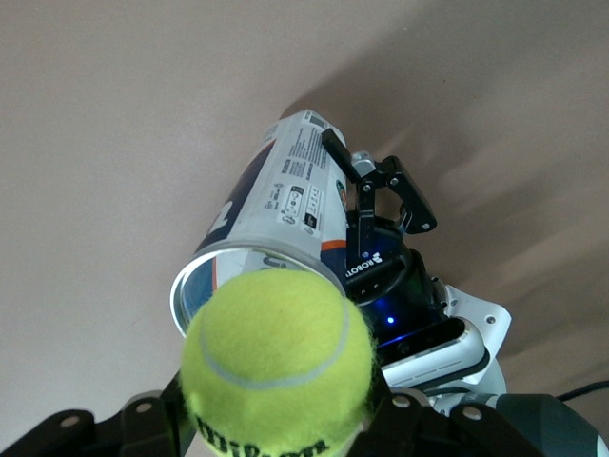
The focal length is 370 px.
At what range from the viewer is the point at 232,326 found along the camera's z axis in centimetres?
11.8

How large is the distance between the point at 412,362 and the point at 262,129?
0.741 feet

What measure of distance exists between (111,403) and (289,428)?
0.685 meters

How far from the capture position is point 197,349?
118mm

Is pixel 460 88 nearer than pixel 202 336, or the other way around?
pixel 202 336

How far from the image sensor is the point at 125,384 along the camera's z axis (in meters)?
0.602

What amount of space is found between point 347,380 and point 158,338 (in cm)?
47.9

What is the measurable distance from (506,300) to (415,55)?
0.276 m

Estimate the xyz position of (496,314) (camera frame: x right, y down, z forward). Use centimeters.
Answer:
(13.3, 5.9, 25.6)

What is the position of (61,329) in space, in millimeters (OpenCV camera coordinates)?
(-369, 150, 549)

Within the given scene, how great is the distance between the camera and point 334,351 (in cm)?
11.5

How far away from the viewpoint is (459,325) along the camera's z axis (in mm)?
230

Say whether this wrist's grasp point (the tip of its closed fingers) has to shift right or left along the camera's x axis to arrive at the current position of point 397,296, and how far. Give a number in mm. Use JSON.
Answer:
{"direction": "right", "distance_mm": 71}

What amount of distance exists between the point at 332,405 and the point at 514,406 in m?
0.186

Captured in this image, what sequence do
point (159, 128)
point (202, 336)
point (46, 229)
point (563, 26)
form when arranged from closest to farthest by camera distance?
1. point (202, 336)
2. point (563, 26)
3. point (159, 128)
4. point (46, 229)

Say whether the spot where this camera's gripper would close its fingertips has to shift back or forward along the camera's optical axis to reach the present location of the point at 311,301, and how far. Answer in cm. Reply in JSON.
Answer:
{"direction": "back", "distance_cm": 4.0}

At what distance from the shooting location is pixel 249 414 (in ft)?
0.345

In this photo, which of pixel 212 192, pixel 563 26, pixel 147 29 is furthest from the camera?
pixel 212 192

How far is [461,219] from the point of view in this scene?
35.1 centimetres

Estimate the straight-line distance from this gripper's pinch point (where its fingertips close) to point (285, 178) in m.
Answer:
0.091

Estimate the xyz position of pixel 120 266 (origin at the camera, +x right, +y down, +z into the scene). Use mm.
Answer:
(-230, 44, 452)

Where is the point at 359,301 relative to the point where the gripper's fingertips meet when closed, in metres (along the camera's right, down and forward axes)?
(0.046, -0.012, 0.085)

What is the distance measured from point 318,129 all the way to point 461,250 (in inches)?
7.99

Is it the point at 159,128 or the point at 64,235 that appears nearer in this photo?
the point at 159,128

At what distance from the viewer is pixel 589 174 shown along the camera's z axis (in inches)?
12.20

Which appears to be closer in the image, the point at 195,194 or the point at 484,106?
the point at 484,106

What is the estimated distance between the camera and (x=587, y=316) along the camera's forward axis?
395 mm
